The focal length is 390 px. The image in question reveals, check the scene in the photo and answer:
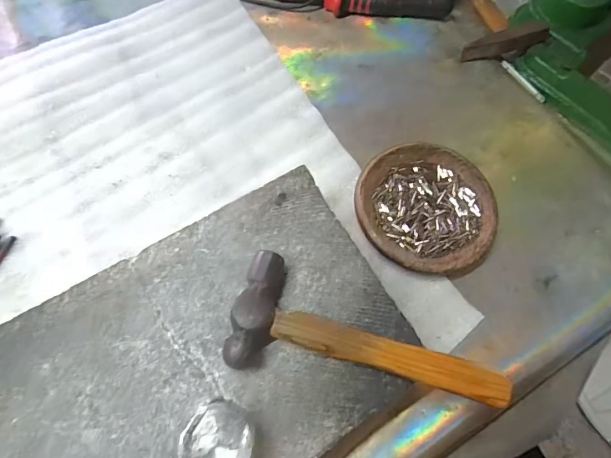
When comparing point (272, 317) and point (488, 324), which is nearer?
point (272, 317)

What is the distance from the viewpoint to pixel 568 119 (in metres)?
0.396

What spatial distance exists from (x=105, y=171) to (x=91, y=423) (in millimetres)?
200

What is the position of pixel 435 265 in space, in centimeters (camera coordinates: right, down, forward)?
(9.6, 2.7, 29.3)

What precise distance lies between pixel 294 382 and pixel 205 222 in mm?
111

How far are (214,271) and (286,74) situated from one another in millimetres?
229

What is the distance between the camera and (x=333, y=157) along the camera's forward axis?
0.342m

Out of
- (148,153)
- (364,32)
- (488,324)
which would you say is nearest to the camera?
(488,324)

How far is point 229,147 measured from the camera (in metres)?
0.342

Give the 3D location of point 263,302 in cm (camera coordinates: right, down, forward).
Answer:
(-2.3, 4.0, 21.5)

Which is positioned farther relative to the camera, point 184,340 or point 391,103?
point 391,103

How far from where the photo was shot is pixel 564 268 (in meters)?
0.320

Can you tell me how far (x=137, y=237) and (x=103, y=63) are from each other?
18.6cm

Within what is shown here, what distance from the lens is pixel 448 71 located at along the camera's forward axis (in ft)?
1.302

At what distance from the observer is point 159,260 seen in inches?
9.32

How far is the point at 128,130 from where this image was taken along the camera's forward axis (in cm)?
33.9

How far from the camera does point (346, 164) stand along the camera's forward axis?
0.339 m

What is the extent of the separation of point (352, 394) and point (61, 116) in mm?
329

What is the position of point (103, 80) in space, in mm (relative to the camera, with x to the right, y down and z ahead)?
(-188, -139, 355)

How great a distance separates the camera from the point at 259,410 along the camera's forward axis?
0.691 ft

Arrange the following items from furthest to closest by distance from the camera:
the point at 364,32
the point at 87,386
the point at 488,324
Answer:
the point at 364,32
the point at 488,324
the point at 87,386

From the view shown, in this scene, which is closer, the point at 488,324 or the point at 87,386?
the point at 87,386

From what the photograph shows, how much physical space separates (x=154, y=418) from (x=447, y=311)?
0.211m
